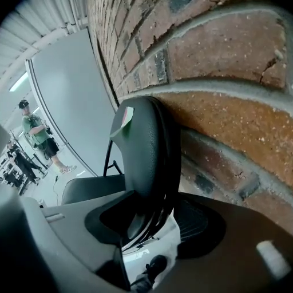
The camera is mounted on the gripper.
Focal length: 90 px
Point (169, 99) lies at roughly 12 cm from the camera.
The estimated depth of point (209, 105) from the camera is 7 cm.
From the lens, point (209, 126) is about 8 cm away.
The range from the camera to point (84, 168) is 78 cm.
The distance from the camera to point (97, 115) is 64 cm.
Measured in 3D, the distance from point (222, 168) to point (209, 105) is 7 cm.
